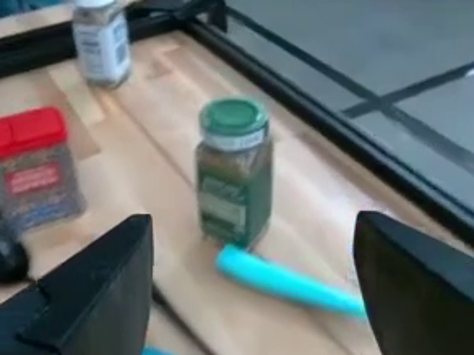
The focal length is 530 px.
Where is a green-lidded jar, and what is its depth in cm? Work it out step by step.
Location: (234, 149)
Opposite edges: (197, 172), (271, 172)
Size in pixels = 271 - 197 = 74 px
True size ≈ 5.1 cm
Depth = focal length × true size / size in pixels = 530 × 5.1 / 74 = 36.5 cm
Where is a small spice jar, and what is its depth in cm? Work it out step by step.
Location: (25, 156)
Opposite edges: (14, 115), (41, 224)
Size in pixels = √((41 - 14)² + (224 - 115)²) = 112 px
True size ≈ 8.7 cm
Depth = focal length × true size / size in pixels = 530 × 8.7 / 112 = 41.2 cm
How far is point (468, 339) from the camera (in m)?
0.073
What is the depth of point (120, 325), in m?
0.081
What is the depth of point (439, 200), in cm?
39.9
